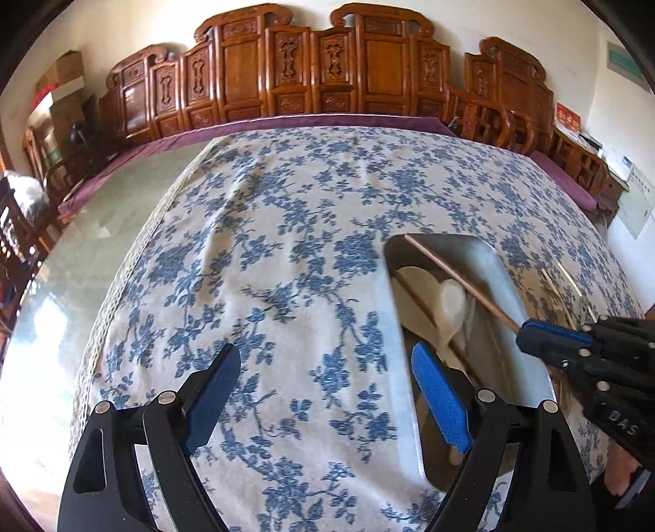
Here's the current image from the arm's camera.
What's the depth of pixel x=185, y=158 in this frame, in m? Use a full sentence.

From the lens, pixel x=185, y=158 is about 0.492 metres away.

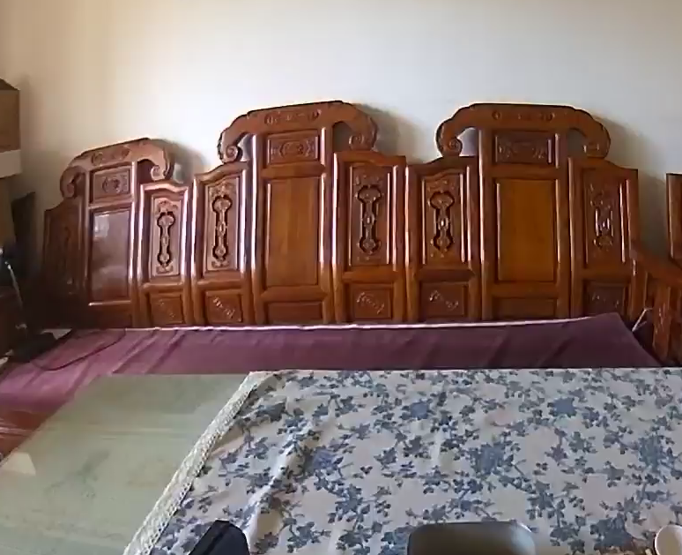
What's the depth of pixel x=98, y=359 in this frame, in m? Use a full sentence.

From the lens, pixel x=98, y=359 is about 1.544 metres away.

